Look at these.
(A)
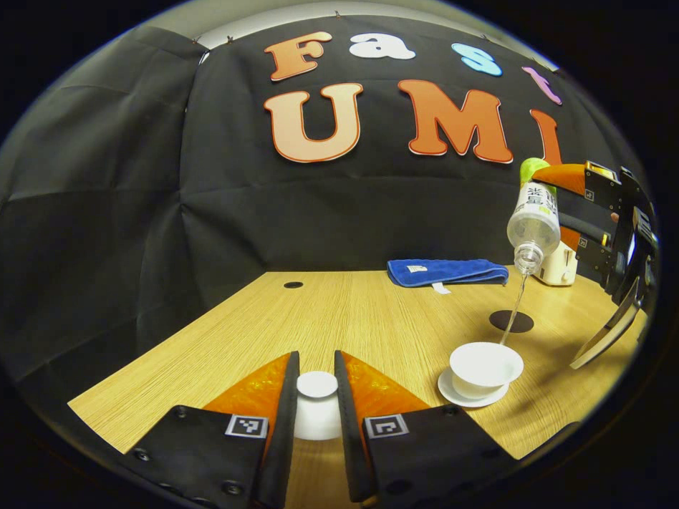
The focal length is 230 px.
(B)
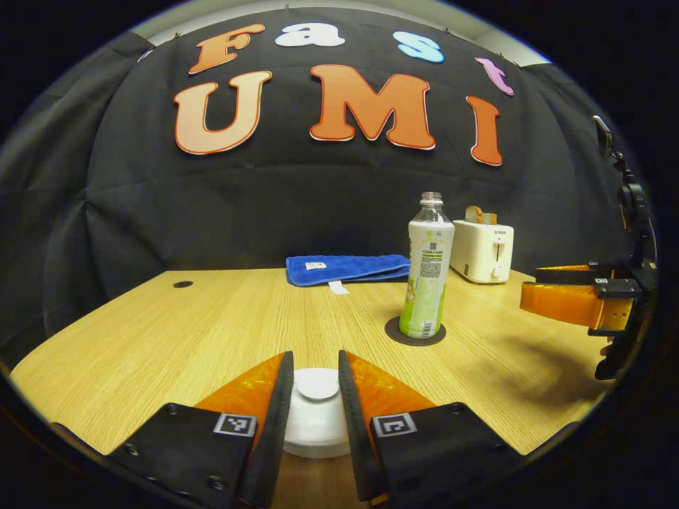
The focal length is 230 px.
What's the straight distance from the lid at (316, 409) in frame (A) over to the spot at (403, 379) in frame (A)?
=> Approximately 204 mm.
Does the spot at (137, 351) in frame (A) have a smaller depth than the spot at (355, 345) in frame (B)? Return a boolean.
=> False
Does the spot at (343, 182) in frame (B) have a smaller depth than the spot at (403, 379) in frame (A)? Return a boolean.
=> False
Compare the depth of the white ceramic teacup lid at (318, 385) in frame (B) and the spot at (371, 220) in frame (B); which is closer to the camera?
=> The white ceramic teacup lid at (318, 385) in frame (B).
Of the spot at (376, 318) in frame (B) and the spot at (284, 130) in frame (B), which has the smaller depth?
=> The spot at (376, 318) in frame (B).
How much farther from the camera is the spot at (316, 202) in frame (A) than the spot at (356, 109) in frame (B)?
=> 166 mm.
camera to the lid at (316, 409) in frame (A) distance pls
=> Approximately 88 mm.
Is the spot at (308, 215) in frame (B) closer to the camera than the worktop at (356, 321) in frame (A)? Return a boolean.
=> False
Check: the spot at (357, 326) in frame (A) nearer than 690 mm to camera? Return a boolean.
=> True
